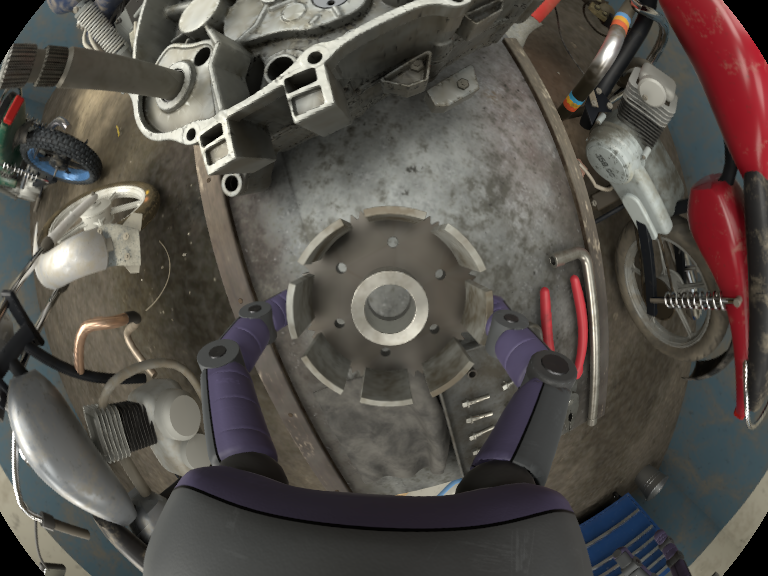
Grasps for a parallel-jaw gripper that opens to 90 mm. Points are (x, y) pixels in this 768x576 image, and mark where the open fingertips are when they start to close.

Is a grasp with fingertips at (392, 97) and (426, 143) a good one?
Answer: No

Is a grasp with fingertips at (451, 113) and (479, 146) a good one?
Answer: No

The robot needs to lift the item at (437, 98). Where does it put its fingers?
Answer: [[432, 72], [469, 132]]

